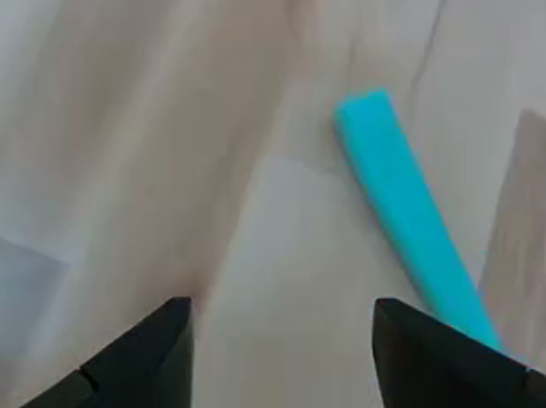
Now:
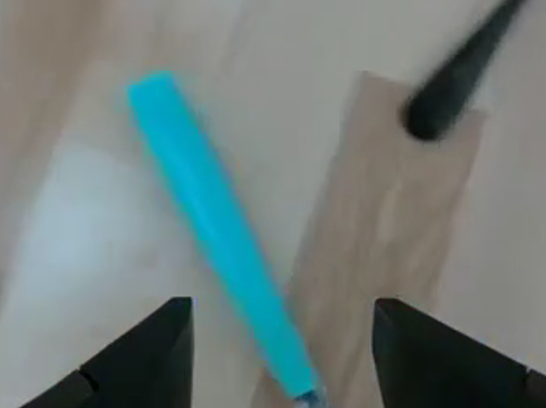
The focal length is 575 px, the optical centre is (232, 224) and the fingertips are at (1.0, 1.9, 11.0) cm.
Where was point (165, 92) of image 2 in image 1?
[378, 103]
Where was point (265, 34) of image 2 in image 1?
[444, 67]
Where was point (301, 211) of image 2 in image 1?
[481, 229]
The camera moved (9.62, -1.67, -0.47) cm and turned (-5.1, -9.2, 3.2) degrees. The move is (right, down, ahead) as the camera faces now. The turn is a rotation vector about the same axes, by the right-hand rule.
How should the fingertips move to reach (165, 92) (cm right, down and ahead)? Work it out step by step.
Match in image 1: (378, 103)
Lens distortion: small
Without the rotation = (378, 103) rotated by (5.1, 9.2, -3.2) degrees = (477, 28)
Parallax in x = 477 - 165 = 312 px
Pixels from centre = 477 - 232 = 245 px
Depth = (focal length * move right - pixels from centre * move ahead) / parallax = (575 * 9.62 - 245 * (-0.47)) / 312 = (5531.5 - (-115.15)) / 312 = 5646.65 / 312 = 18.1 cm
Right of the camera = (x - centre x) * depth / focal length = (165 - 232) * 18.1 / 575 = -2.1 cm
Down from the camera = (y - centre y) * depth / focal length = (92 - 224) * 18.1 / 575 = -4.2 cm
Offset = (right, down, depth) - fingertips = (-2.1, -4.2, 18.1) - (1.0, 1.9, 11.0) = (-3.1, -6.1, 7.1) cm
Would closing now pinch that exact spot? no
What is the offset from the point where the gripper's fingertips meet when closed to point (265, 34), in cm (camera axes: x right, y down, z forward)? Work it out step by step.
Match in image 1: (444, 67)
Lens distortion: small
Without the rotation = (444, 67) rotated by (5.1, 9.2, -3.2) degrees = (553, -20)
Parallax in x = 553 - 265 = 288 px
Pixels from centre = 553 - 232 = 321 px
Depth = (focal length * move right - pixels from centre * move ahead) / parallax = (575 * 9.62 - 321 * (-0.47)) / 288 = (5531.5 - (-150.87)) / 288 = 5682.37 / 288 = 19.7 cm
Right of the camera = (x - centre x) * depth / focal length = (265 - 232) * 19.7 / 575 = 1.1 cm
Down from the camera = (y - centre y) * depth / focal length = (34 - 224) * 19.7 / 575 = -6.5 cm
Offset = (right, down, depth) - fingertips = (1.1, -6.5, 19.7) - (1.0, 1.9, 11.0) = (0.1, -8.4, 8.7) cm
Would closing now pinch that exact spot? no
